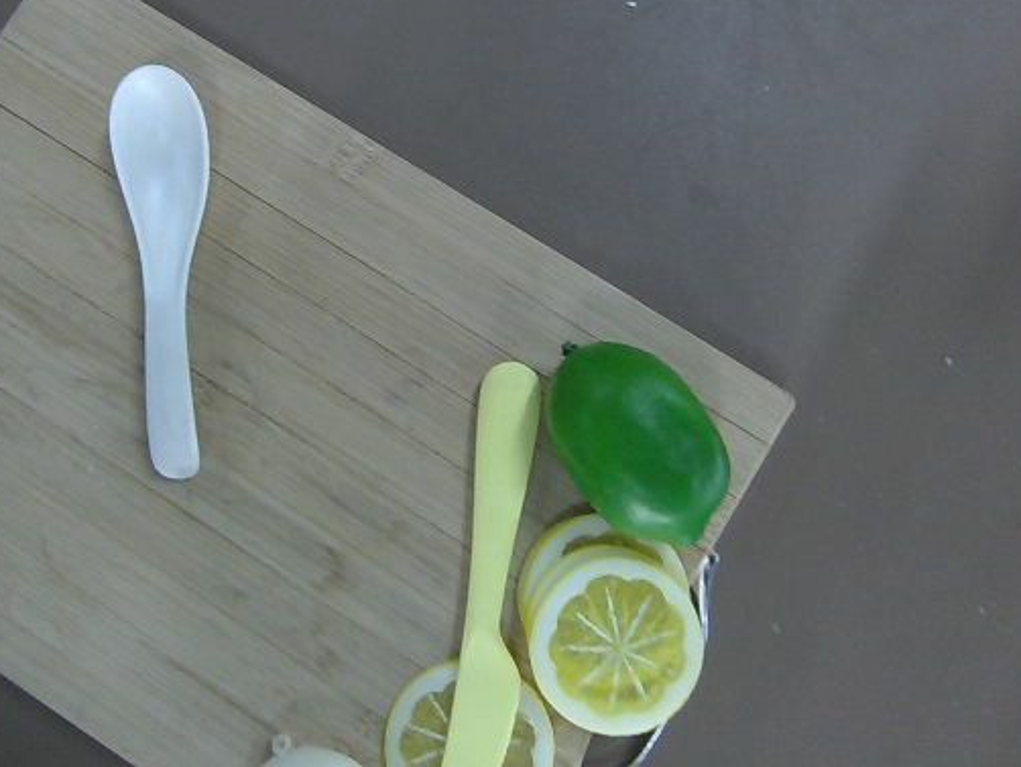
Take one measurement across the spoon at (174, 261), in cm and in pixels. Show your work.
Actual size ≈ 14.0 cm
Edges: (149, 65), (199, 452)
Apparent size = sqrt((199 - 149)^2 + (452 - 65)^2) = 390 px
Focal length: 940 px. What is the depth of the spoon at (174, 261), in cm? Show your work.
Distance from the camera = focal length * actual size / apparent size = 940 * 14.0 / 390 = 33.7 cm
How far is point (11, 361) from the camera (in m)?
0.352
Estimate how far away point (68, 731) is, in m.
0.350
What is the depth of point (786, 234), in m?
0.362
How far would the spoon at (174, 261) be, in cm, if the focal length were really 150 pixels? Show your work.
Distance from the camera = focal length * actual size / apparent size = 150 * 14.0 / 390 = 5.4 cm
